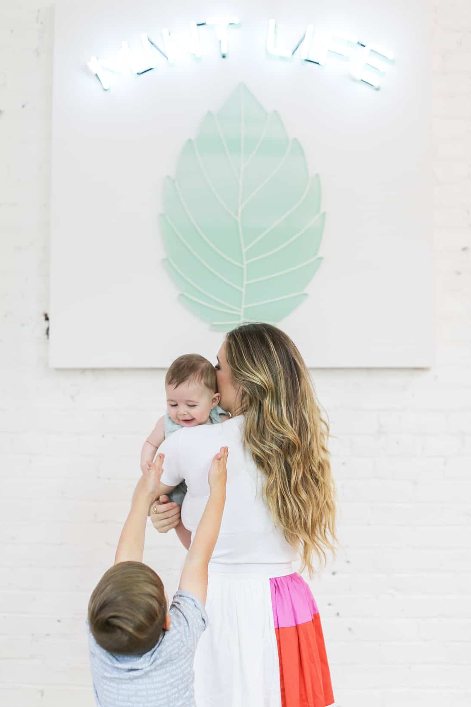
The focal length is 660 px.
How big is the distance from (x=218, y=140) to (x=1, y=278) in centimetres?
96

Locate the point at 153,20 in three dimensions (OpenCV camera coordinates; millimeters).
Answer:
(-302, -1221, 2393)

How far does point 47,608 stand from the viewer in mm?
2352

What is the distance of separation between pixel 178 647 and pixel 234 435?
1.51ft

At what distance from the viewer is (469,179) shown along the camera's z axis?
2426 mm

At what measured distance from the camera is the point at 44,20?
2446 mm

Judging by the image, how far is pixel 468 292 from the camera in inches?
95.1

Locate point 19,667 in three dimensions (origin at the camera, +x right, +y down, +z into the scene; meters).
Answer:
(-0.77, 1.12, 2.35)

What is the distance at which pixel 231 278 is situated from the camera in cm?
235

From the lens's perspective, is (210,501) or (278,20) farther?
(278,20)

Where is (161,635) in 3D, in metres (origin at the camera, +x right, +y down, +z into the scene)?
(-0.13, 0.48, 1.13)

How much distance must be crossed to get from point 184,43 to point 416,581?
211 cm

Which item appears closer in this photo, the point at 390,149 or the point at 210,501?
the point at 210,501

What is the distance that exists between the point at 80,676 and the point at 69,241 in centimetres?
156

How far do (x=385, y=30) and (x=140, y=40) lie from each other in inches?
35.4

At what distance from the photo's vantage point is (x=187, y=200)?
237 centimetres

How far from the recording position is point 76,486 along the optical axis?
7.83 feet

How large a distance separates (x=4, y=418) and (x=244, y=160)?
4.22 feet

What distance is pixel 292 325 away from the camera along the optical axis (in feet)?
7.71

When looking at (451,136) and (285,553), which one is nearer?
(285,553)

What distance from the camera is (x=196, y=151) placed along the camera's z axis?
2377 mm
